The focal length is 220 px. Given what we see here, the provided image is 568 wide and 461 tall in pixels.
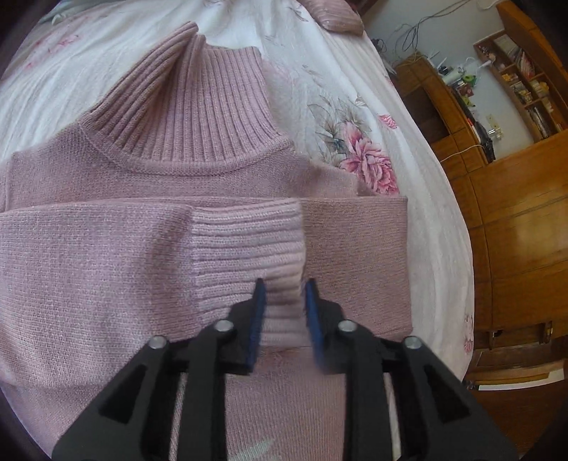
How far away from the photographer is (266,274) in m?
0.124

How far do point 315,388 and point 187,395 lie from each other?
13.9 cm

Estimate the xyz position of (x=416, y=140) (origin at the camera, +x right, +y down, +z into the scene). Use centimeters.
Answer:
(33.0, -23.4, 44.3)

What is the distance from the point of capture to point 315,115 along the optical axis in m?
0.225

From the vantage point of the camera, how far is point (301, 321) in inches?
5.30

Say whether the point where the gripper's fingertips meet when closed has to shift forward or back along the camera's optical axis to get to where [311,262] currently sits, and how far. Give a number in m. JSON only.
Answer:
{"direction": "forward", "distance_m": 0.025}

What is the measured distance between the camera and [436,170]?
1.466 feet

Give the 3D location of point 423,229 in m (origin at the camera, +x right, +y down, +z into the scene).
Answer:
(0.228, -0.006, 0.310)

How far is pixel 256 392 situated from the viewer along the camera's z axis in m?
0.122

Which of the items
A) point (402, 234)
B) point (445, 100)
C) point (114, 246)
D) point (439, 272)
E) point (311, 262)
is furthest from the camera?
point (445, 100)

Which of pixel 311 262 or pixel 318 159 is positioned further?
pixel 318 159

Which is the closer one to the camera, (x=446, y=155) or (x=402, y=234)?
(x=402, y=234)

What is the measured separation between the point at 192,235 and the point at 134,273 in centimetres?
4.2

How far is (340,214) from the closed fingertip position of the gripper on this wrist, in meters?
0.080

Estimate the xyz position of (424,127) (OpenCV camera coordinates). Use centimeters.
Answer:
(115.5, -88.4, 139.9)

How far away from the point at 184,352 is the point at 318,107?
0.883ft

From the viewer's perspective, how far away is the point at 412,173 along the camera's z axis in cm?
34.0

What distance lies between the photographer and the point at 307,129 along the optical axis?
0.698ft

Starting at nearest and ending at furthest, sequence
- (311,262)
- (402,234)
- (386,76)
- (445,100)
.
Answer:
1. (311,262)
2. (402,234)
3. (386,76)
4. (445,100)

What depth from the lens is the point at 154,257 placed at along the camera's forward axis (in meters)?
0.107

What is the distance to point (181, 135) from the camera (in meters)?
0.135

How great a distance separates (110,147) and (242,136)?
0.330ft

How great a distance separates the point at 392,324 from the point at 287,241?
0.134m

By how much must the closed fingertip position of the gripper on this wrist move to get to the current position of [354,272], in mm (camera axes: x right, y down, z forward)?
(56, -3, 40)

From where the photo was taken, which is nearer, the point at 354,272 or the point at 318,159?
the point at 354,272

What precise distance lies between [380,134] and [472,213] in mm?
1383

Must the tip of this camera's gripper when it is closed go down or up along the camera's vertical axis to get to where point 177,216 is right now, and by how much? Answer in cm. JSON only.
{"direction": "up", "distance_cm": 4.5}
